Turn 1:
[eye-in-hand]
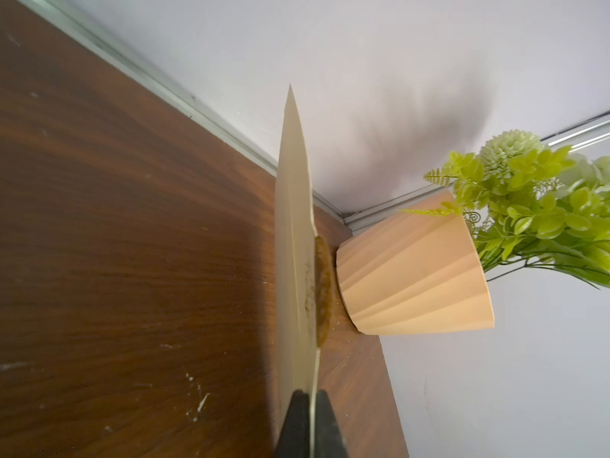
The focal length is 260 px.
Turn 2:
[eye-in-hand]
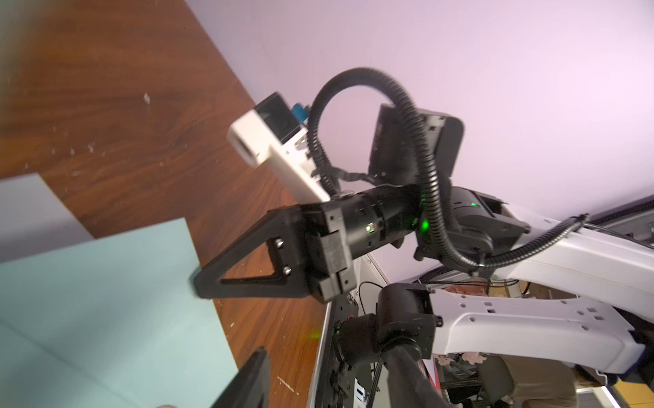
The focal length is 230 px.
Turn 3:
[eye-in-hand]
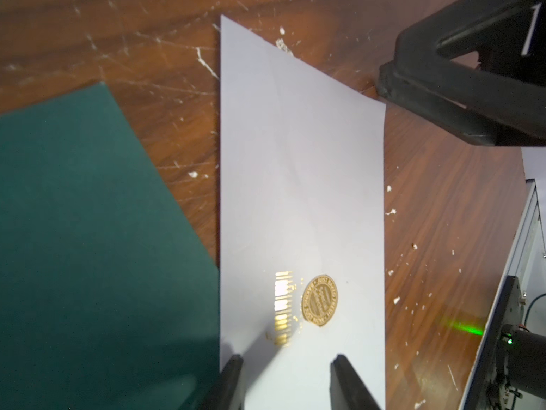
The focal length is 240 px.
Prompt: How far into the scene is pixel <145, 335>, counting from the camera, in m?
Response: ~0.074 m

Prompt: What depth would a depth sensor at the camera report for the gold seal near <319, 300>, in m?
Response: ~0.115 m

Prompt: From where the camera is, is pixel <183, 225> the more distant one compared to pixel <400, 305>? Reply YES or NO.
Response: NO

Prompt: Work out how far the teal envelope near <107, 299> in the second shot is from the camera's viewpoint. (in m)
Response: ~0.137 m

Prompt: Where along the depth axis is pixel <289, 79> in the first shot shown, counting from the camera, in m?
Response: ~0.231 m

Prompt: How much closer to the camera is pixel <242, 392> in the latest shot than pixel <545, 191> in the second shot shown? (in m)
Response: 0.388 m

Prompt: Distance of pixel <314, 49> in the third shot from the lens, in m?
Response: ~0.125 m

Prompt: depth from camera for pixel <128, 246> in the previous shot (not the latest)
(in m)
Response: ~0.144 m

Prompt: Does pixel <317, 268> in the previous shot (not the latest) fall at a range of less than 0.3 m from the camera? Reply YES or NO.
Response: YES

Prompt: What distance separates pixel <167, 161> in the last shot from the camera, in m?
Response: ~0.083 m

